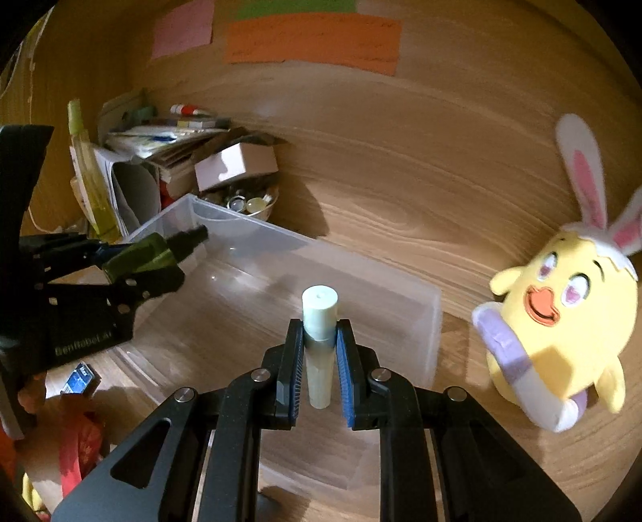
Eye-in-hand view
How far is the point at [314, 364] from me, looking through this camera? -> 0.123 m.
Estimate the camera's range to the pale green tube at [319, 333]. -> 0.108 m.
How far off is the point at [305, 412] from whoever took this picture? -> 0.168 m.
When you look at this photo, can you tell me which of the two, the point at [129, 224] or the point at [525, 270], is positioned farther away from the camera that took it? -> The point at [129, 224].
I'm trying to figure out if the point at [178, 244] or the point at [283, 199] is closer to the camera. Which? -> The point at [178, 244].
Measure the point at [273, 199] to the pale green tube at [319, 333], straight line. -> 0.199 m.
